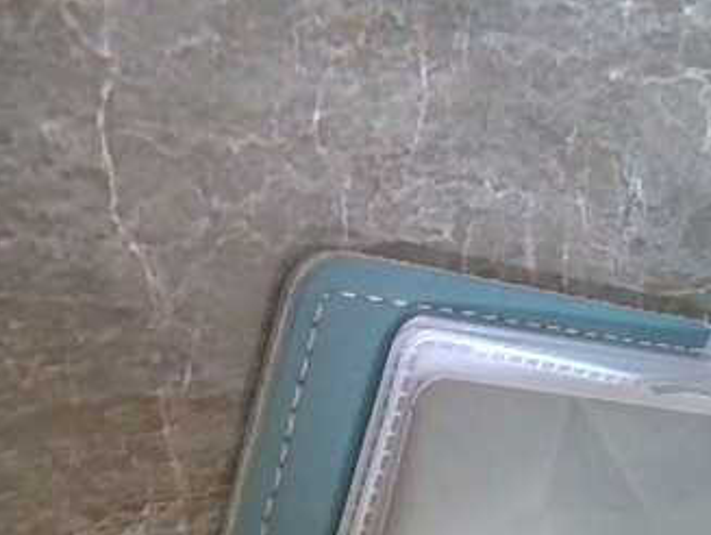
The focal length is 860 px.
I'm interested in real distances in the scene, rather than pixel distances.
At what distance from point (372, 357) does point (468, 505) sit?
0.022 m

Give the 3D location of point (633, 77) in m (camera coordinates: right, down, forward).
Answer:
(0.029, -0.020, 0.098)

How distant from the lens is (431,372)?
0.091m

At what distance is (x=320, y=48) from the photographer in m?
0.078

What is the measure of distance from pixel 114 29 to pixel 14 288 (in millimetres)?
22

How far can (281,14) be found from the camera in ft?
0.248

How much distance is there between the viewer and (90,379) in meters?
0.074

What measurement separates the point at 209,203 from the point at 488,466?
0.143 feet

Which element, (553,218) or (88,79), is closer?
(88,79)

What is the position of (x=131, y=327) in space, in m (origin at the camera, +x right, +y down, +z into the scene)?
(-0.020, 0.005, 0.075)

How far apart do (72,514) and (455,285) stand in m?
0.045

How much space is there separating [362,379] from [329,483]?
12 millimetres

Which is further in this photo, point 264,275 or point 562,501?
point 562,501

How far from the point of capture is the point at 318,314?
3.32 inches

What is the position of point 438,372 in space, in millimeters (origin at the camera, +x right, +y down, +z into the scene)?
(9, 11, 91)

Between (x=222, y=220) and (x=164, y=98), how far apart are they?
12mm

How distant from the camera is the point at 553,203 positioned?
0.097 meters

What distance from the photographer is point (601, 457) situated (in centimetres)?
10.4

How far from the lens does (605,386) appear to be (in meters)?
0.104

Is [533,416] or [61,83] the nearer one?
[61,83]

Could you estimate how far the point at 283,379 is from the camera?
84mm
